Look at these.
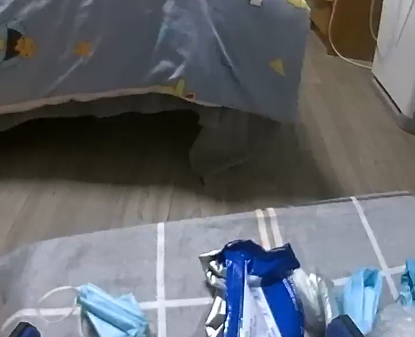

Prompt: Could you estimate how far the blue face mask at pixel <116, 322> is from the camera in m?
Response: about 0.274 m

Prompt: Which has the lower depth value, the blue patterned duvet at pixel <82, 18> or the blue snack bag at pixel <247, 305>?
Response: the blue snack bag

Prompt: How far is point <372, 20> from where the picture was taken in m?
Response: about 1.366 m

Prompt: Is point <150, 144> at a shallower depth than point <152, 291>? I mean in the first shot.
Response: no

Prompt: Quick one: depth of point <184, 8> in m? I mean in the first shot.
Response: about 0.632 m

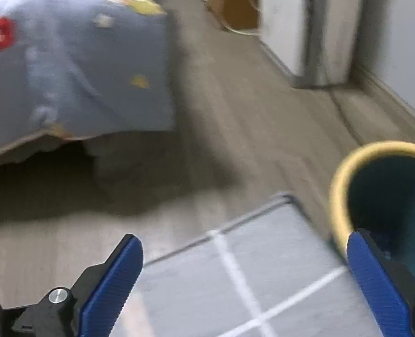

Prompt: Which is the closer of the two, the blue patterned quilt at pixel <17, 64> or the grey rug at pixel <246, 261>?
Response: the grey rug

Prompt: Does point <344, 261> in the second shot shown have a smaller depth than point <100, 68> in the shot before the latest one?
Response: yes

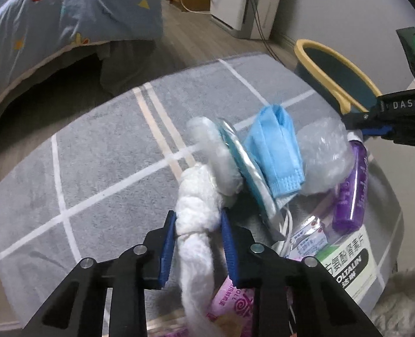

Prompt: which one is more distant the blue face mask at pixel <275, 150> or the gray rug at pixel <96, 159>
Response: the gray rug

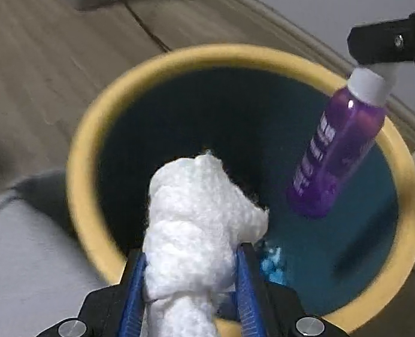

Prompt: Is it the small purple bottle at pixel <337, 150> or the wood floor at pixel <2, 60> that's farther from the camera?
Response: the wood floor

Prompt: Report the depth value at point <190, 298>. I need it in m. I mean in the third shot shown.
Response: about 0.084 m

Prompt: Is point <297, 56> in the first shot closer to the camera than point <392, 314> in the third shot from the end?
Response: no

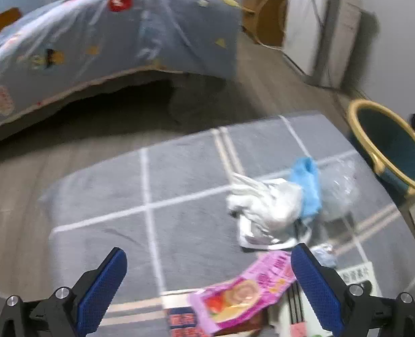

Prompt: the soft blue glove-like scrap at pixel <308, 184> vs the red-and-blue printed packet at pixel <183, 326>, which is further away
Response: the soft blue glove-like scrap

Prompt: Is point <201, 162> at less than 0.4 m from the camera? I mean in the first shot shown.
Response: no

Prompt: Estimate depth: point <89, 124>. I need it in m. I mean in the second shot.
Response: about 0.528 m

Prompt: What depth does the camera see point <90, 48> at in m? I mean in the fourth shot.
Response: about 0.728 m

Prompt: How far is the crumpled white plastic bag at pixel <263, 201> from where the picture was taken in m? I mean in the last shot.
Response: about 0.231 m

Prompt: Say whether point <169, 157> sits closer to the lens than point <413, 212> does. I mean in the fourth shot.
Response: no

